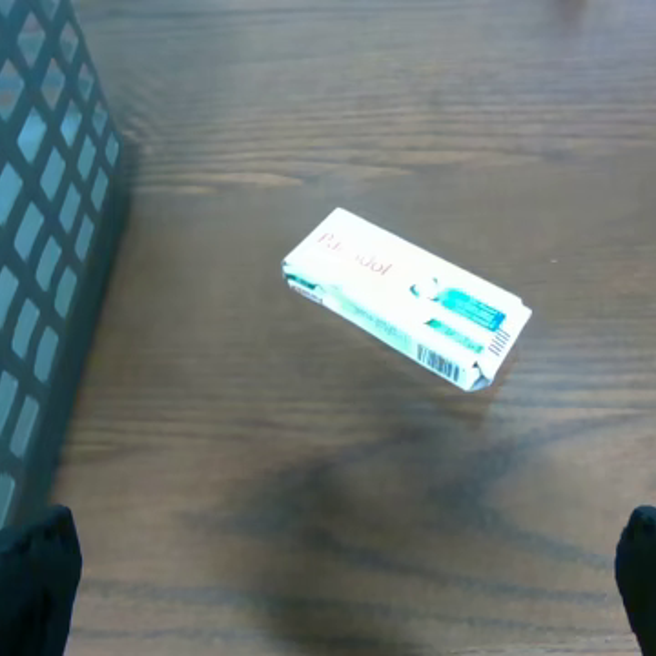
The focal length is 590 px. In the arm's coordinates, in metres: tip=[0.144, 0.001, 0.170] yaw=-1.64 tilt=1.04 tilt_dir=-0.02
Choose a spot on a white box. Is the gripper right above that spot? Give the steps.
White box: pixel (407, 301)
Spot straight below the gripper: (381, 648)
Offset right in the picture ~ 0.018 m
Offset up in the picture ~ 0.158 m
Picture right, in the arm's axes = (cos(yaw), sin(yaw)) = (cos(-1.64), sin(-1.64)) = (-0.069, -0.998)
Picture up, in the arm's axes = (-sin(yaw), cos(yaw)) = (0.998, -0.069)
Move = offset right * picture right + offset up * picture up = 0.018 * (-0.069, -0.998) + 0.158 * (0.998, -0.069) = (0.156, -0.029) m
New position = tip + move = (0.144, 0.001) + (0.156, -0.029) = (0.300, -0.028) m
Length of the move = sqrt(0.156**2 + (-0.029)**2) = 0.159 m
Lined up (within 0.02 m)? 0.159 >= 0.02, so no
